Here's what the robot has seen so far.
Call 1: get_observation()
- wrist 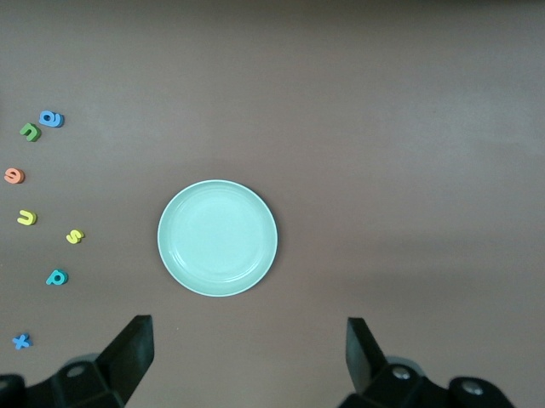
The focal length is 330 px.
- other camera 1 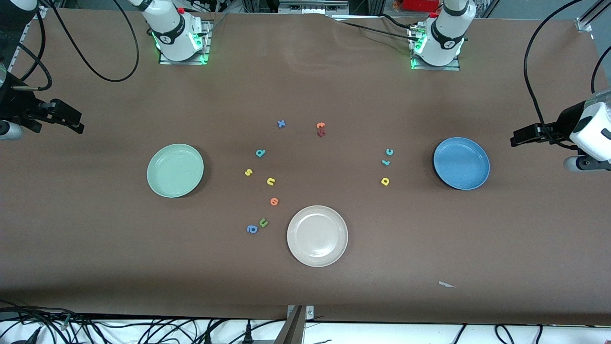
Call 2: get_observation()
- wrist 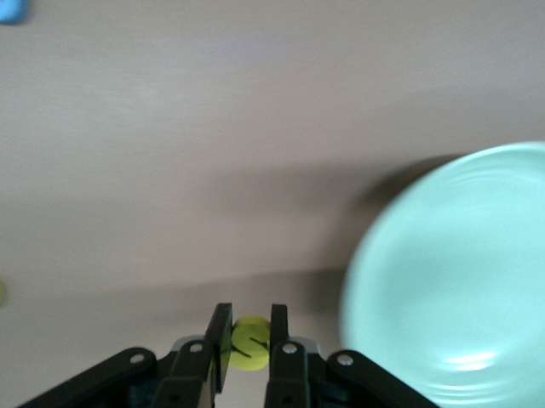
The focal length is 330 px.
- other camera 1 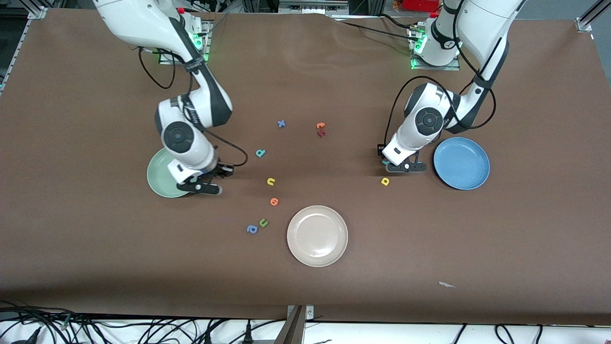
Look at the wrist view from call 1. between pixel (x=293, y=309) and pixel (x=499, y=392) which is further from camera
pixel (x=293, y=309)
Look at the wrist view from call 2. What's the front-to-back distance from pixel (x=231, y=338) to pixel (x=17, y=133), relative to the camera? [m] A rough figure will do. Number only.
0.04
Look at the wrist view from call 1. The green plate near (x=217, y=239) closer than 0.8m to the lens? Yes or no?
yes
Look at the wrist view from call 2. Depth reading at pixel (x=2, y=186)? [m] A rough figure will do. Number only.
0.20
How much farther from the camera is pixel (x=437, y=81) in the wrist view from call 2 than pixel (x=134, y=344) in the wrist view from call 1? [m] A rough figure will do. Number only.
0.07
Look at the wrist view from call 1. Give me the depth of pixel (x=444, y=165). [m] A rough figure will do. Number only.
0.56
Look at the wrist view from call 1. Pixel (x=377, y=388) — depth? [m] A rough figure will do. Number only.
0.10
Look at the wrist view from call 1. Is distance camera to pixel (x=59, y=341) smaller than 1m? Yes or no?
yes
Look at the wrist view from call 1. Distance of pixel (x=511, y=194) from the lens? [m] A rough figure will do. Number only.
0.57
